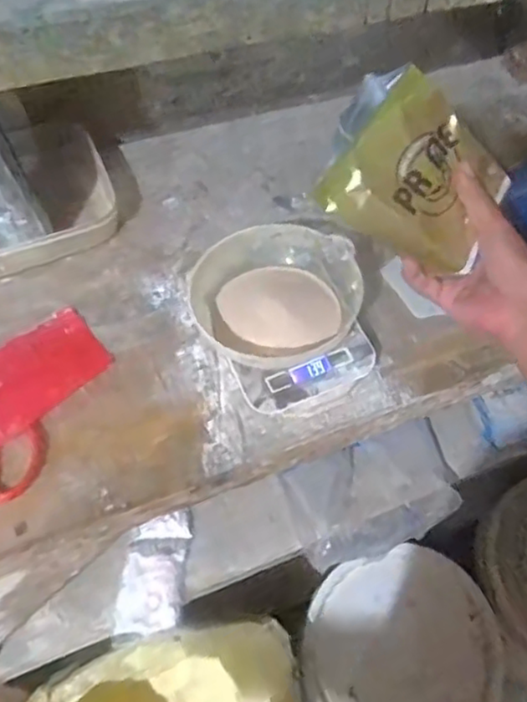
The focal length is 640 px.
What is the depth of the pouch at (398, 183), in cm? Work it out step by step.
Edge pixels: (344, 111), (502, 199)
True size ≈ 14.6 cm
Apparent size = √((502 − 344)² + (199 − 111)²) = 181 px
Depth = focal length × true size / apparent size = 640 × 14.6 / 181 = 51.6 cm
